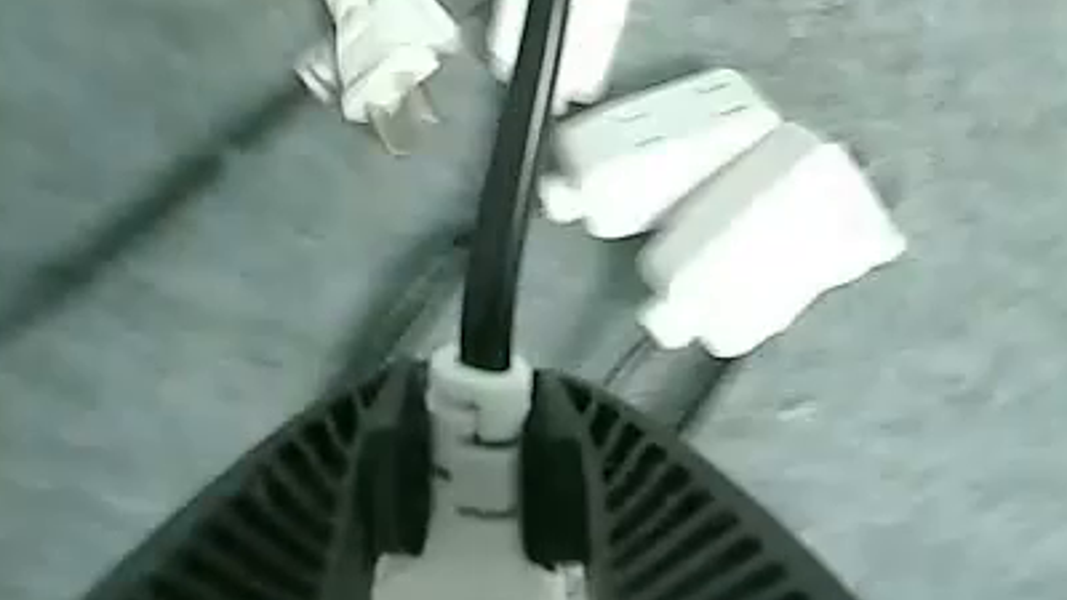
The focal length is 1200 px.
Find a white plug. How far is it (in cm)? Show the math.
Pixel: (630, 156)
Edges: (636, 93), (676, 204)
Size in pixels = √((676 − 636)² + (204 − 93)²) = 118 px
Actual size ≈ 2.7 cm
Distance = focal length × actual size / size in pixels = 1200 × 2.7 / 118 = 27.5 cm
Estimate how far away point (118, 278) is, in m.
0.285
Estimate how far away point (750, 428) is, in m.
0.281
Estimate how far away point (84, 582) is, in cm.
26.6
